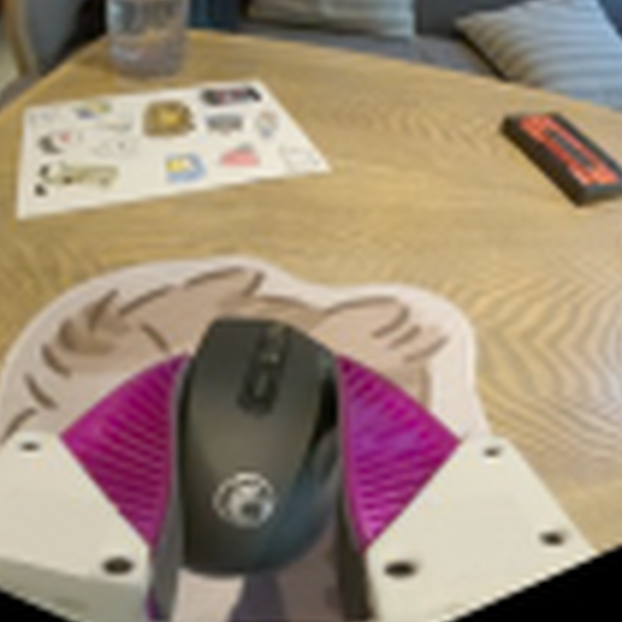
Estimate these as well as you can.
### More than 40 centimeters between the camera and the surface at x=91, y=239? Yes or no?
No.

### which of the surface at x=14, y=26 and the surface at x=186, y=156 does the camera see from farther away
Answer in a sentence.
Comparing how far the surface at x=14, y=26 and the surface at x=186, y=156 are from the camera, the farther is the surface at x=14, y=26.

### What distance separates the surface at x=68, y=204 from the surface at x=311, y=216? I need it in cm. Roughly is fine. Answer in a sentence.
A string stretched from the surface at x=68, y=204 to the surface at x=311, y=216 would measure 16 centimeters.

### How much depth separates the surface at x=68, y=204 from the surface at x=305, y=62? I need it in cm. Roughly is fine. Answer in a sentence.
Seen from the camera, the surface at x=305, y=62 lies further off than the surface at x=68, y=204 by about 19 centimeters.

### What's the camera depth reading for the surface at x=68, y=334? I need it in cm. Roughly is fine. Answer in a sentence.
From the look of it, the surface at x=68, y=334 is 24 centimeters from the camera.

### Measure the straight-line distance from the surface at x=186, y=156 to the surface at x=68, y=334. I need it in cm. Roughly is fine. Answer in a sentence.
The distance separating the surface at x=186, y=156 and the surface at x=68, y=334 is roughly 18 centimeters.

